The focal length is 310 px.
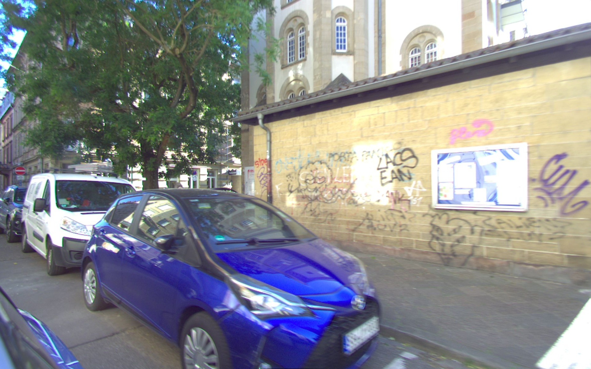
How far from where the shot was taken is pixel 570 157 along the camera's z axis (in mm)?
4349

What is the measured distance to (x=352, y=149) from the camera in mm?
6658

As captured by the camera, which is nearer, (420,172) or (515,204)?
(515,204)

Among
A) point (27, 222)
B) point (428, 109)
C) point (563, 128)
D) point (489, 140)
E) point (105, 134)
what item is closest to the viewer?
point (563, 128)

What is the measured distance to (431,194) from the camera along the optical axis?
18.4 feet

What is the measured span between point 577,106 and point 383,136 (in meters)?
2.86

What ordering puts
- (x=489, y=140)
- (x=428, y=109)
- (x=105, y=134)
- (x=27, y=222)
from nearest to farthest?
(x=489, y=140)
(x=428, y=109)
(x=27, y=222)
(x=105, y=134)

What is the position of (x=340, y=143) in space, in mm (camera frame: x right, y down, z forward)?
(1096, -874, 6814)

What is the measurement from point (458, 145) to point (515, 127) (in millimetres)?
818

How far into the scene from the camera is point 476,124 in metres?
5.10

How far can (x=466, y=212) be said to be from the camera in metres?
5.21

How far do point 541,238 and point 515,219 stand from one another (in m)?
0.41

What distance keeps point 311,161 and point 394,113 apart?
2.23 m

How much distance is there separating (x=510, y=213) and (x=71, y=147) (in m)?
13.1

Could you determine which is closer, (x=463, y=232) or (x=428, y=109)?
(x=463, y=232)

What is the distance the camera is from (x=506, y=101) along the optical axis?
191 inches

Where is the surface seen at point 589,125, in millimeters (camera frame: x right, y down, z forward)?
(4127, -772, 4238)

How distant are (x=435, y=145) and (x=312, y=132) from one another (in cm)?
281

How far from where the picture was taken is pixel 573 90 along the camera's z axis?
4.33 meters

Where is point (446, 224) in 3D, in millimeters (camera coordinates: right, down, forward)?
(2733, 706, 5396)

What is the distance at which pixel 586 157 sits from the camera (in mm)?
4252

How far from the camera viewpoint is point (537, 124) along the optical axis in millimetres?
4604

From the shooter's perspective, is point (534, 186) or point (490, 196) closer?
point (534, 186)
